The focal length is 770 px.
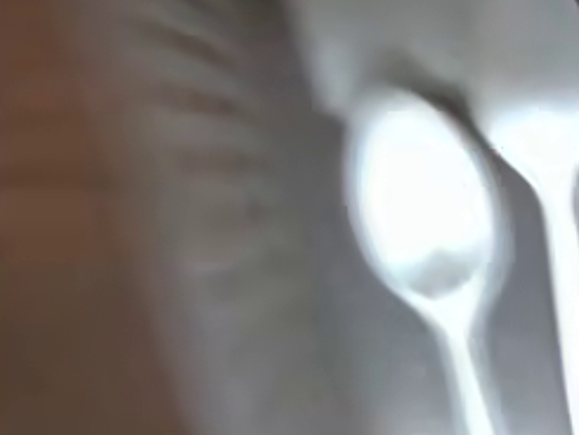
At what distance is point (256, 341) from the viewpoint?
23.1 centimetres

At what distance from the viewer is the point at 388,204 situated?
217mm

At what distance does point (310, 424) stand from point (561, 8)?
5.56 inches

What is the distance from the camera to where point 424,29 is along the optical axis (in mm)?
217

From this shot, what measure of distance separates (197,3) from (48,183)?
0.068 m

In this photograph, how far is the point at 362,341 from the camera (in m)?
0.226

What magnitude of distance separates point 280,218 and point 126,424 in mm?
78

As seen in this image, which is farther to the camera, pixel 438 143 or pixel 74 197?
pixel 74 197

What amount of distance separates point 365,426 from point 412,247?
0.056 metres

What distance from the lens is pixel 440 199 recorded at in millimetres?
214

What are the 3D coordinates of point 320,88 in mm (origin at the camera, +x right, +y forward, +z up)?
(10, 223, 37)

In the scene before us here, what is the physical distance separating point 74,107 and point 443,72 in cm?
10.7

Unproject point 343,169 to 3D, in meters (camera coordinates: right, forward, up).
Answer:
(0.016, 0.223, 0.014)

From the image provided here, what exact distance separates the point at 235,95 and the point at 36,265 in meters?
0.078

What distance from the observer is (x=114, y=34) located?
231 millimetres

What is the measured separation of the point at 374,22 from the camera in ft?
0.719

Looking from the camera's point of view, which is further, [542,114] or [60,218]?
[60,218]

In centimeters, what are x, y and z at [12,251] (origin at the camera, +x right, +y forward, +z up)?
(-8.0, 23.9, -1.0)

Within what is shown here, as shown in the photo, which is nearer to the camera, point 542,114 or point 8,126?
point 542,114

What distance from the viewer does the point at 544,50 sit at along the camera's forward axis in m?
0.212

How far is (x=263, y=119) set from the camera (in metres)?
0.226
